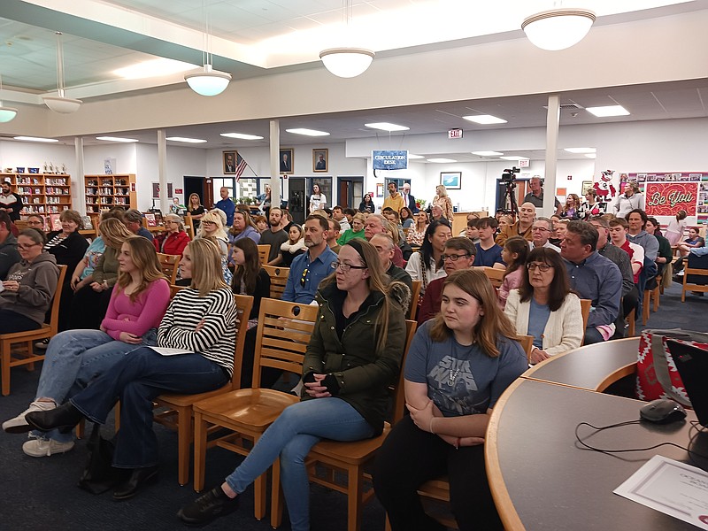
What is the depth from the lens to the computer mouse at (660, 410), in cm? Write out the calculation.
Edge pixels: (639, 412), (685, 412)
Real span across the line of sight ≈ 13.6 cm
Apparent span = 685 - 639 = 46 px
Focal length ≈ 530 px
Depth = focal length * real span / apparent span = 530 * 13.6 / 46 = 156.7 cm
